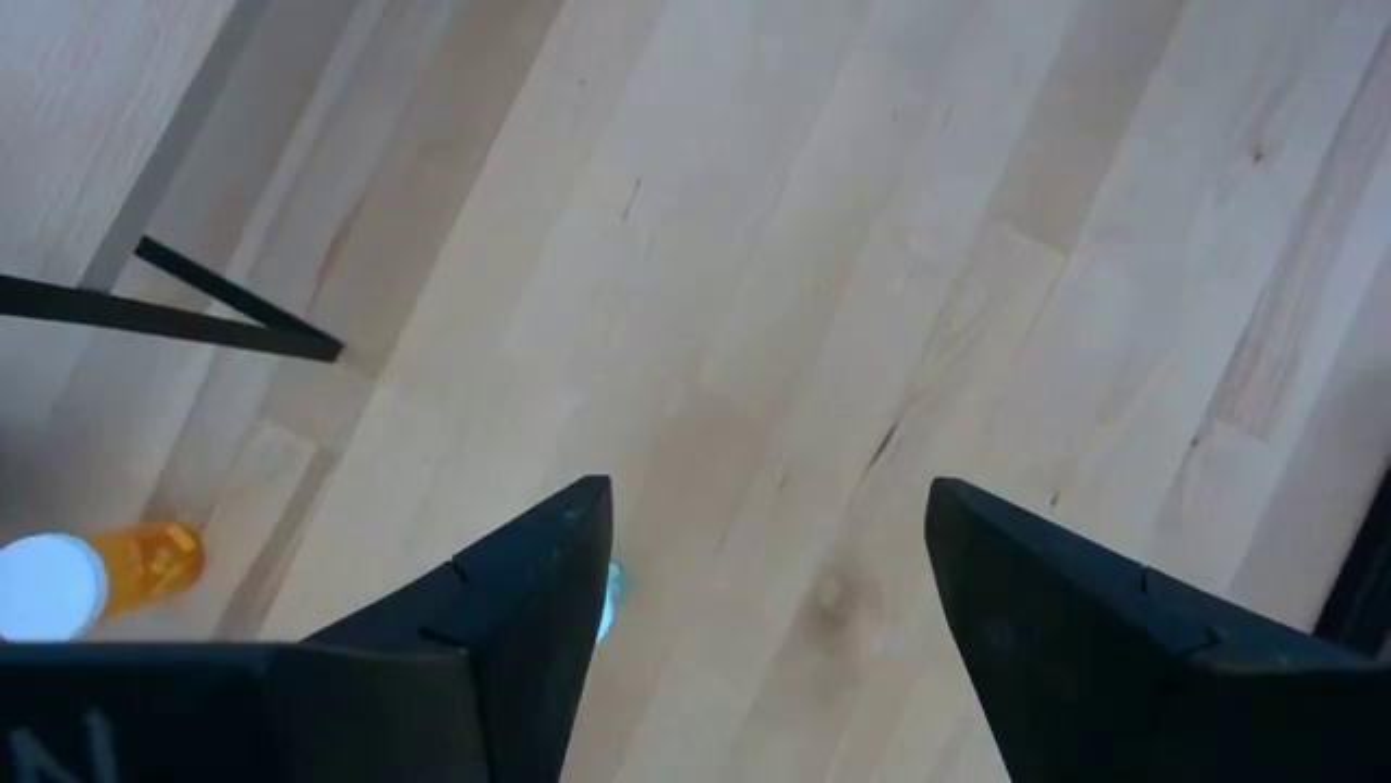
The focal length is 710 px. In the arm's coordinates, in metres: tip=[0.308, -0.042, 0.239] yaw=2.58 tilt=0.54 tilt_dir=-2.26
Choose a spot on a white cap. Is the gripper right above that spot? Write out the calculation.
White cap: at (51, 564)
Where the gripper would land: (686, 528)
Offset right in the image ≈ -0.260 m
Offset up in the image ≈ -0.016 m
Image right, in the arm's axes = (cos(yaw), sin(yaw)) = (cos(2.58), sin(2.58)) = (-0.846, 0.533)
Image up, in the arm's axes = (-sin(yaw), cos(yaw)) = (-0.533, -0.846)
Move = offset right × image right + offset up × image up = -0.260 × (-0.846, 0.533) + (-0.016) × (-0.533, -0.846) = (0.228, -0.125) m
Target = tip + move = (0.308, -0.042) + (0.228, -0.125) = (0.536, -0.167) m
Length of the move = √(0.228² + (-0.125)²) = 0.260 m
Lined up (within 0.02 m)? 0.260 ≥ 0.02, so no
